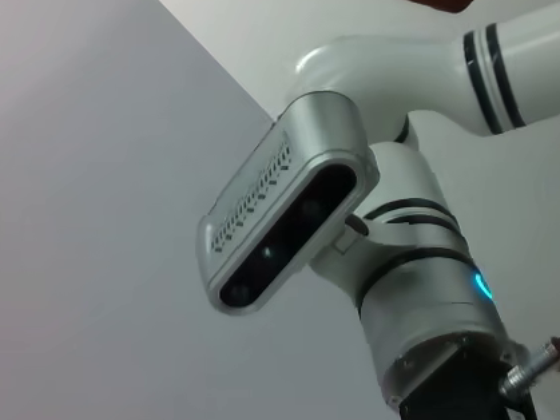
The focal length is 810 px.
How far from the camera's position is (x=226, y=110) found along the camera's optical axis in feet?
2.510

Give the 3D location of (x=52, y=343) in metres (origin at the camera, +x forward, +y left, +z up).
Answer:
(0.763, 0.210, -0.123)

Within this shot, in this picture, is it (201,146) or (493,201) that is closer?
(201,146)

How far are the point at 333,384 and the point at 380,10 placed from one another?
138.5cm

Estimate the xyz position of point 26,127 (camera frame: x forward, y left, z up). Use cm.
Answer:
(78.4, 24.2, 7.9)

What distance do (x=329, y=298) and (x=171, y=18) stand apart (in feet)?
1.008

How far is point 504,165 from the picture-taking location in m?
1.858

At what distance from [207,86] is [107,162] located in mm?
119

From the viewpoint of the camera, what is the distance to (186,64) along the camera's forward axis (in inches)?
30.48

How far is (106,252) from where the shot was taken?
30.09 inches

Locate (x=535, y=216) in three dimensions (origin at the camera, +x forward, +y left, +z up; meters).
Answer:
(1.839, -0.577, -0.014)

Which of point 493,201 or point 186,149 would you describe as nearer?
point 186,149

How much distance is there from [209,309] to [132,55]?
0.253 meters

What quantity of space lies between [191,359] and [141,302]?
7.0cm

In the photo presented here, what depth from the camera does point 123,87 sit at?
0.778 meters

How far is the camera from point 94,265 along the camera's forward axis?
2.508 ft

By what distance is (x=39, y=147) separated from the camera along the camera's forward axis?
2.561ft

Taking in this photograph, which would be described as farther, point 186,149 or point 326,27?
point 326,27

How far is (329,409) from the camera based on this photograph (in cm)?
72.8

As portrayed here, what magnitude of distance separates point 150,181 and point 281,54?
1.252 metres

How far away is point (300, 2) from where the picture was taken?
6.454 ft
